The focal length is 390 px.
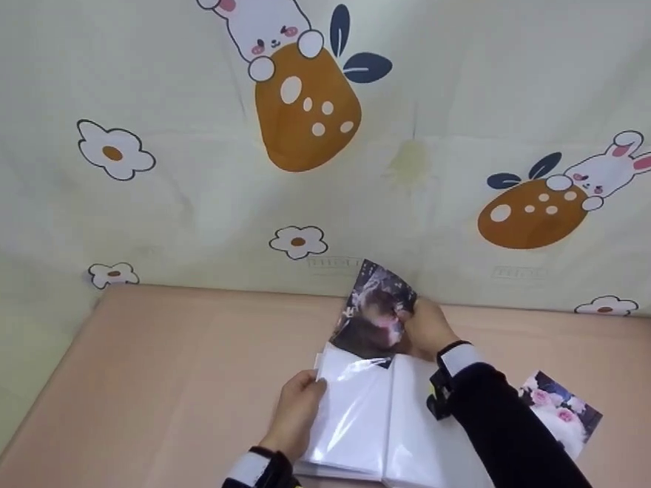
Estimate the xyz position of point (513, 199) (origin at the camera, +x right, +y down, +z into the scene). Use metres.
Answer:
(0.238, -0.056, 0.474)

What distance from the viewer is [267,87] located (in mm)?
402

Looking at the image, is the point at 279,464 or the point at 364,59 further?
the point at 279,464

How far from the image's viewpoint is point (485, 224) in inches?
19.98

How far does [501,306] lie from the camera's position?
650mm

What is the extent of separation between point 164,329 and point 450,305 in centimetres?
49.2

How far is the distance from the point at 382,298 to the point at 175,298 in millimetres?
383

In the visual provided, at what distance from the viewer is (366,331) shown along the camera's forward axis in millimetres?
599

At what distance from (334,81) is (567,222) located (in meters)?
0.357

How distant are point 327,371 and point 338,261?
0.170m

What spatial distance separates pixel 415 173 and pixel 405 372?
28.8 centimetres

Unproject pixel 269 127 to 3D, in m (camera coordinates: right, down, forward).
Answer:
(-0.060, -0.125, 0.421)

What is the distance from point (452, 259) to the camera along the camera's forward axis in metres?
0.575

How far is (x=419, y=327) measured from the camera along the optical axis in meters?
0.527

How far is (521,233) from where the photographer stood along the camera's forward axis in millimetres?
511

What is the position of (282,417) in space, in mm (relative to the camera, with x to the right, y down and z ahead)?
(-51, 207, 467)

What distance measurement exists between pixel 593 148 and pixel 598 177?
45mm

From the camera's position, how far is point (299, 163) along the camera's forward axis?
1.380 ft

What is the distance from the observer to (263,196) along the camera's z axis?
517 millimetres
